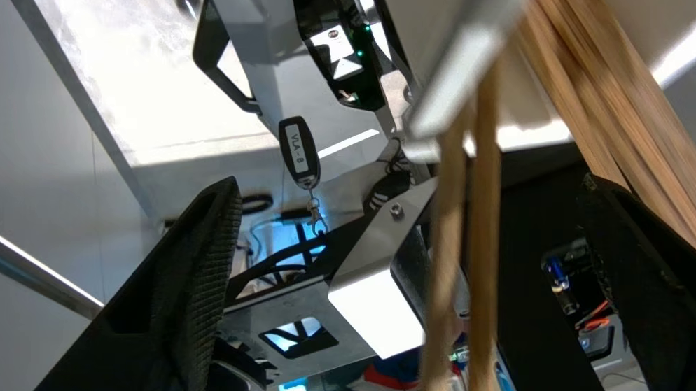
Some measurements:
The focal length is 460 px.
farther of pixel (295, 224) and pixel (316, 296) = Pixel (295, 224)
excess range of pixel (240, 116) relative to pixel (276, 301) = 71.3 cm
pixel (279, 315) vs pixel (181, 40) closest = Pixel (279, 315)
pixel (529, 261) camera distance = 28.2 cm
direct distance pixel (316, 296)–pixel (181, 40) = 67.6 cm
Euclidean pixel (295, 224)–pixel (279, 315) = 110.3 cm
